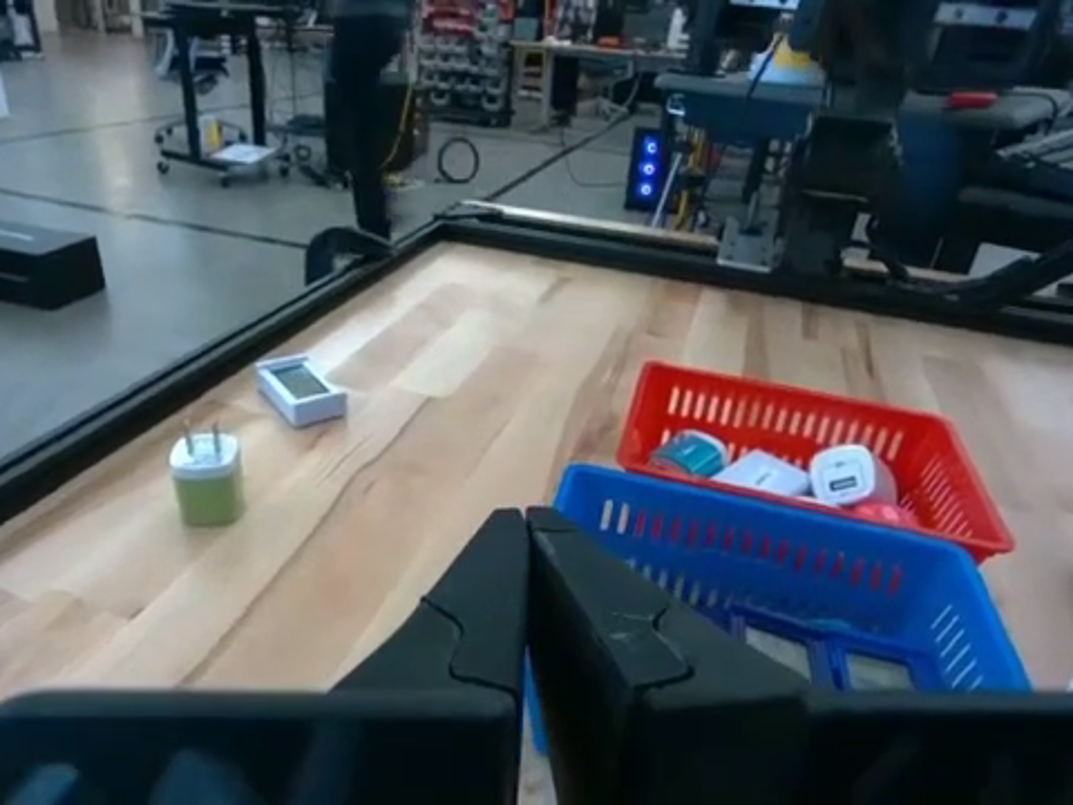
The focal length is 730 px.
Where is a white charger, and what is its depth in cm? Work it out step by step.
Pixel: (850, 479)
Edge pixels: (810, 479), (890, 471)
Size in pixels = sqrt((890 - 810)^2 + (479 - 471)^2) = 80 px
Physical size ≈ 3.7 cm
Depth = focal length * physical size / size in pixels = 730 * 3.7 / 80 = 33.8 cm
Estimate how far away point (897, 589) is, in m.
0.279
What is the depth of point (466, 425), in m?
0.440
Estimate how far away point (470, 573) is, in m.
0.080
